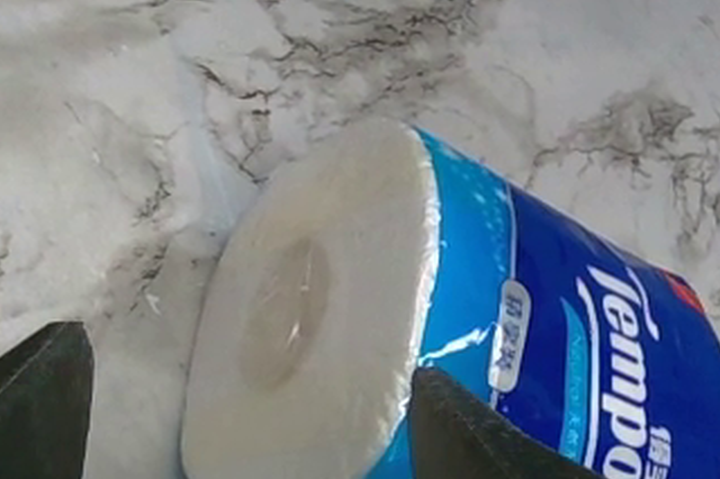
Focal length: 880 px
[INFO] jaw tips to the blue pack forward along the tool axis (cm): 3.5
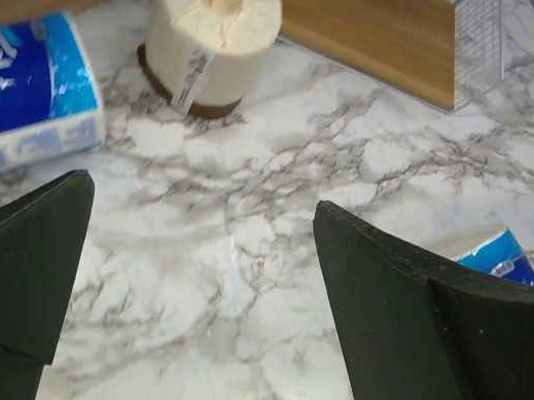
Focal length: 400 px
[INFO] jaw tips to the blue pack at <9, 96> forward along the tool axis (cm): 12.6
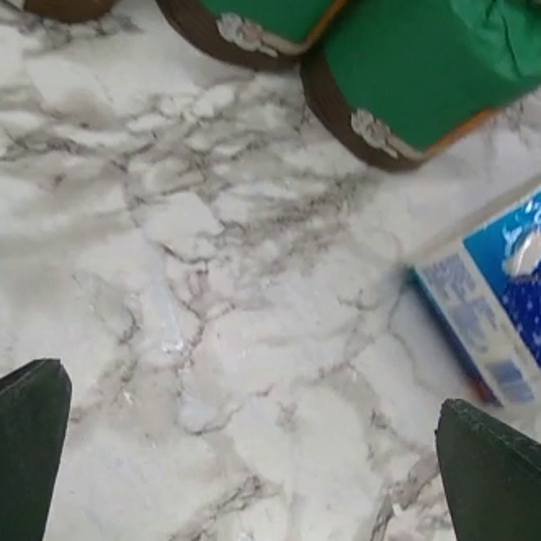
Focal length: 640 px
[INFO] jaw tips to the green paper-wrapped roll at <440, 41> forward along the tool axis (cm): 25.1
